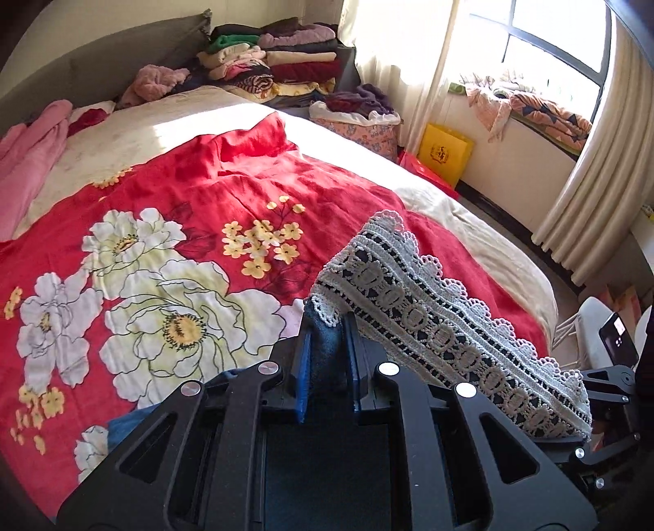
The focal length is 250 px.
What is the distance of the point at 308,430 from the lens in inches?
5.30

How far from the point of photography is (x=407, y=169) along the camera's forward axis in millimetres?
1162

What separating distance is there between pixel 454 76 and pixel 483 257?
59.24 inches

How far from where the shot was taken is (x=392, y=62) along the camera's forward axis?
1269 millimetres

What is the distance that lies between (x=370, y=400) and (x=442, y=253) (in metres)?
0.258

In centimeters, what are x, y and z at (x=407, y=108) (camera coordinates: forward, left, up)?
(132.0, -51.4, 95.4)

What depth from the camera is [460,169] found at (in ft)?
4.233

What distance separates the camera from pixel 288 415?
6.2 centimetres

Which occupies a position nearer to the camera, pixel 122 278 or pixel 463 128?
pixel 122 278

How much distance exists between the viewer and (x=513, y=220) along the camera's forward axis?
1.226 m

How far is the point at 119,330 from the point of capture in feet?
0.548

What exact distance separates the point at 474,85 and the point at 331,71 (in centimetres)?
96.1

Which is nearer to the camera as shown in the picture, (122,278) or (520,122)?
(122,278)

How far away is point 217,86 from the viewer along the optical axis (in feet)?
3.876

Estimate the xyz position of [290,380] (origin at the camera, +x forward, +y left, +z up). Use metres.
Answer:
(0.073, 0.011, -0.038)

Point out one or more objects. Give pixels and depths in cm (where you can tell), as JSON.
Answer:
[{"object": "blue denim pants", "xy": [325, 347], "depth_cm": 10.6}, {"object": "white lace hem", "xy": [442, 327]}, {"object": "curtain", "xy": [589, 180]}, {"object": "grey headboard", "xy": [102, 70]}, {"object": "yellow bag", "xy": [446, 153], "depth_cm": 127.8}, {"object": "red floral bedspread", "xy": [172, 262], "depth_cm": 23.6}]

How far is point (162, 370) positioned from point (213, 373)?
0.047m

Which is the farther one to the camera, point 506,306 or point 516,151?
point 516,151
